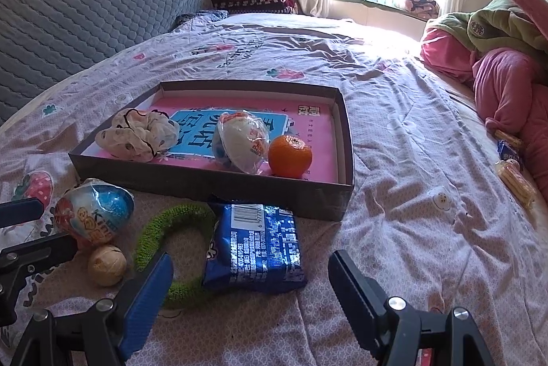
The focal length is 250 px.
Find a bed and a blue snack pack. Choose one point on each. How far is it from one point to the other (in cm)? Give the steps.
Bed: pixel (414, 188), depth ≈ 21.4 cm
Blue snack pack: pixel (257, 247), depth ≈ 14.4 cm
Difference in the image plane ≈ 16.9 cm
Depth difference = 21.4 - 14.4 = 7.0 cm
Total distance = sqrt(difference in the image plane^2 + depth difference^2) = sqrt(16.9^2 + 7.0^2) = 18.3 cm
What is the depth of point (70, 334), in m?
0.054
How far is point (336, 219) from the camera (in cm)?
19.1
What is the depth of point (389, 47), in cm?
67.0
